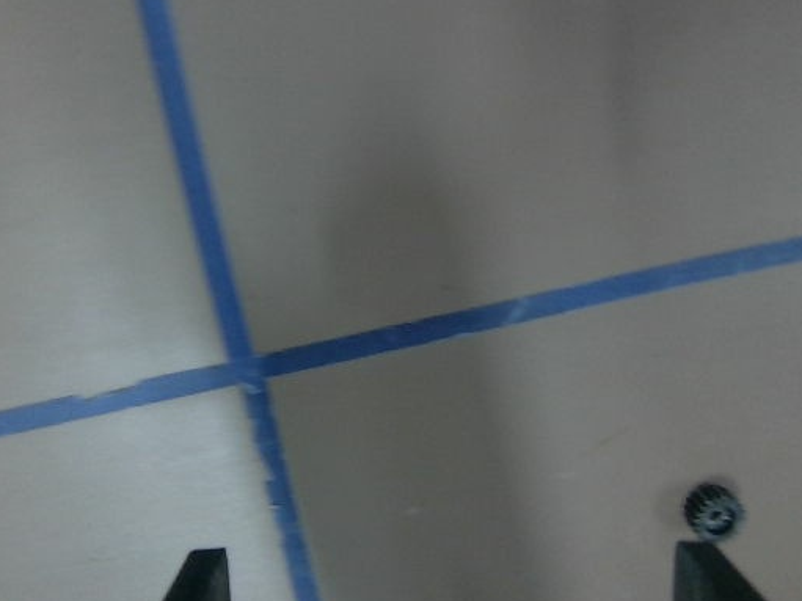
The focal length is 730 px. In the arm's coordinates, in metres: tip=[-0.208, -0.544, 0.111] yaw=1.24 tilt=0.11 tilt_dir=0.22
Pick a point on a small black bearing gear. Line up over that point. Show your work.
Small black bearing gear: at (711, 509)
Going straight down, the gripper lands at: (404, 382)
Error right in the picture ≈ 0.123 m
Error up in the picture ≈ -0.058 m
Picture right, in the arm's axes = (cos(yaw), sin(yaw)) = (cos(1.24), sin(1.24)) = (0.325, 0.946)
Picture up, in the arm's axes = (-sin(yaw), cos(yaw)) = (-0.946, 0.325)
Move = error right × picture right + error up × picture up = 0.123 × (0.325, 0.946) + (-0.058) × (-0.946, 0.325) = (0.095, 0.098) m
Goal = tip + move = (-0.208, -0.544) + (0.095, 0.098) = (-0.113, -0.446) m
Distance to move = √(0.095² + 0.098²) = 0.136 m
Lined up to begin with (within 0.02 m)? 0.136 ≥ 0.02, so no
